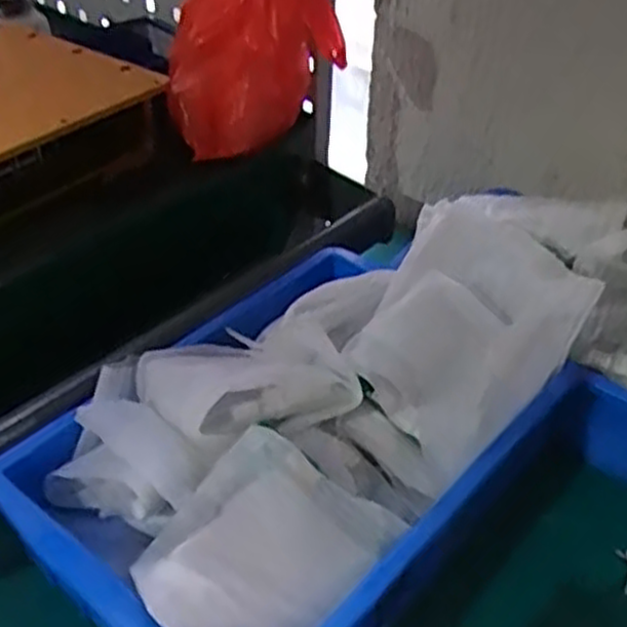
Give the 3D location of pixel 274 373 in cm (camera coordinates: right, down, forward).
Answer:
(-2.0, 3.1, 41.9)

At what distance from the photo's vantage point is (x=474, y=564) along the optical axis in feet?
1.535

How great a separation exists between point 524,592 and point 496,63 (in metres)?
0.389

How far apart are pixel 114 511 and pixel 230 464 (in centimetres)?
7.6

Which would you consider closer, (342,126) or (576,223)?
(576,223)

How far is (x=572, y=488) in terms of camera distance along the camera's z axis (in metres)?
0.506

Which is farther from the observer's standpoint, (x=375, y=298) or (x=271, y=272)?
(x=271, y=272)

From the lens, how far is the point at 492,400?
438 millimetres

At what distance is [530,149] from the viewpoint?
64.0 centimetres

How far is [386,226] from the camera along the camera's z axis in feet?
2.122

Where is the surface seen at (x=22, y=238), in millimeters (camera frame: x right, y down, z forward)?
(-180, -46, 500)

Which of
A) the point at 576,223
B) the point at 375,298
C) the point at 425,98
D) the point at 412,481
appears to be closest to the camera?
the point at 412,481

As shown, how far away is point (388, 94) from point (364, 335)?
320 millimetres

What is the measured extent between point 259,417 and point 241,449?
24 mm

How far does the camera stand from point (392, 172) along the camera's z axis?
74.5 centimetres

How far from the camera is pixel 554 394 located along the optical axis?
466 mm

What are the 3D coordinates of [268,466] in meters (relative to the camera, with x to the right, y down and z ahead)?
(-0.021, 0.072, 0.383)

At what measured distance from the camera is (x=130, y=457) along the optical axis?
45.5cm

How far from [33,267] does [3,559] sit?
0.165 metres

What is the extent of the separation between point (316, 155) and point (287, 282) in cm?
16.0

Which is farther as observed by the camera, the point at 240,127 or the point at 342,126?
the point at 342,126

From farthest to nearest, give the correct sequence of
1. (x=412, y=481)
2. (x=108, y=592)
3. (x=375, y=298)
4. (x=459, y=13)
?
(x=459, y=13)
(x=375, y=298)
(x=412, y=481)
(x=108, y=592)

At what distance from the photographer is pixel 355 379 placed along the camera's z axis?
432 mm
